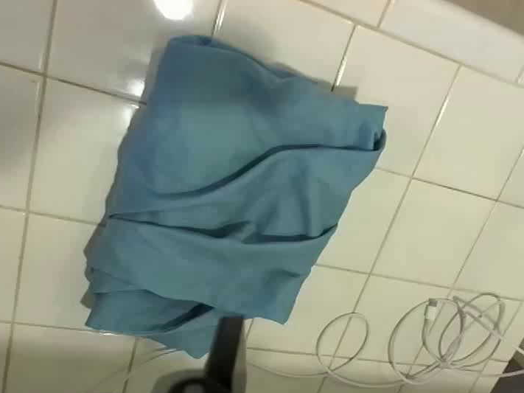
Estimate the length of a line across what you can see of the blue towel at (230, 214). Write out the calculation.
Actual size ≈ 18.2 cm
Endpoints: (117, 170), (321, 250)
Size in pixels = √((321 - 117)² + (250 - 170)²) = 219 px
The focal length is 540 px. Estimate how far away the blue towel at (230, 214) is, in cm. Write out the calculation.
Depth = focal length × actual size / size in pixels = 540 × 18.2 / 219 = 44.9 cm
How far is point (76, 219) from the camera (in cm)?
47.0
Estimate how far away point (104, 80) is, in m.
0.423
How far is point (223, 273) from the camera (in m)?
0.461
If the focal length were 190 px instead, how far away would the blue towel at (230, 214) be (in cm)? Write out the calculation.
Depth = focal length × actual size / size in pixels = 190 × 18.2 / 219 = 15.8 cm
